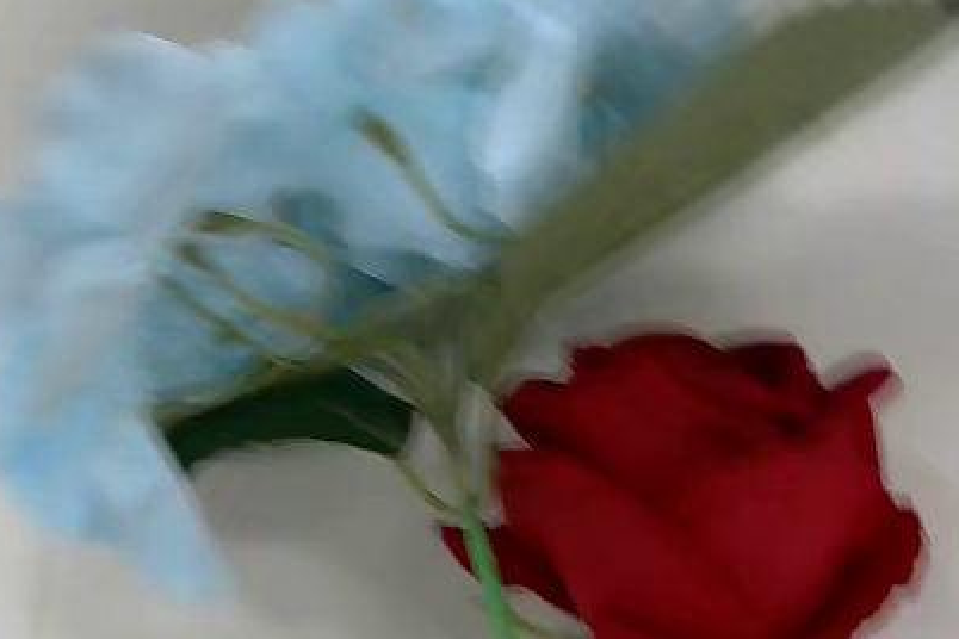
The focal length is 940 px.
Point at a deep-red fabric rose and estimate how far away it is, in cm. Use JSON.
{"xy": [733, 530], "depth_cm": 15.8}
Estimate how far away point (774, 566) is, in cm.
16.1
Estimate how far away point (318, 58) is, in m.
0.143
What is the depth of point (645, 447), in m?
0.168
